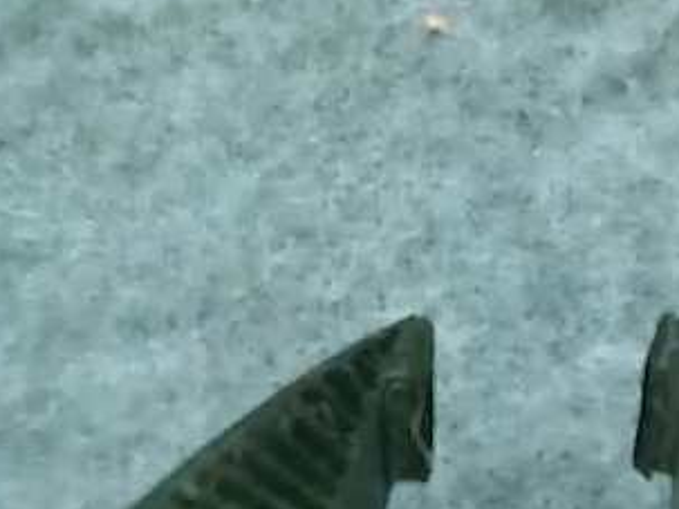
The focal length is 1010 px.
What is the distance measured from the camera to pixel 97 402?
144 mm

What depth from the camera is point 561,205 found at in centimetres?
13.3

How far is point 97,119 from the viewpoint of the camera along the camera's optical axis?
5.64 inches

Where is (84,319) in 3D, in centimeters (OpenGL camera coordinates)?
(-3.3, -0.8, -14.4)

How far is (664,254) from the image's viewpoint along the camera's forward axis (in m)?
0.13

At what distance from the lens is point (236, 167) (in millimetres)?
140

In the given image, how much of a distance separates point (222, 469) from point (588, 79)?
0.07 m

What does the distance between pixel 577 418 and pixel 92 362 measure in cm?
6.5

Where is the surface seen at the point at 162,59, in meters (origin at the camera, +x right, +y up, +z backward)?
(-0.024, 0.027, -0.142)

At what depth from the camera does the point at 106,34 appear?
5.62 inches

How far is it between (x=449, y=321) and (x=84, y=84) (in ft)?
0.19

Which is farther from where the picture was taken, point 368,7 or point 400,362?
point 368,7

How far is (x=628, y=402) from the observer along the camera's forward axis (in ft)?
0.44

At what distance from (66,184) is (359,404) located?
0.190ft

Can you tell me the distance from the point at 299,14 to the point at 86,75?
0.03m

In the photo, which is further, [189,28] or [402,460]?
[189,28]

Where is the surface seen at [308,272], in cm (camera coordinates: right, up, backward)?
(-0.4, -0.2, -13.9)

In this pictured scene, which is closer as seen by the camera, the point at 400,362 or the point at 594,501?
the point at 400,362

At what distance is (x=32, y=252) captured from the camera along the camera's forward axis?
145mm

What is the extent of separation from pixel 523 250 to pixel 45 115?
0.220 feet

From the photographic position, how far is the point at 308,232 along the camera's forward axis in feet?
0.46
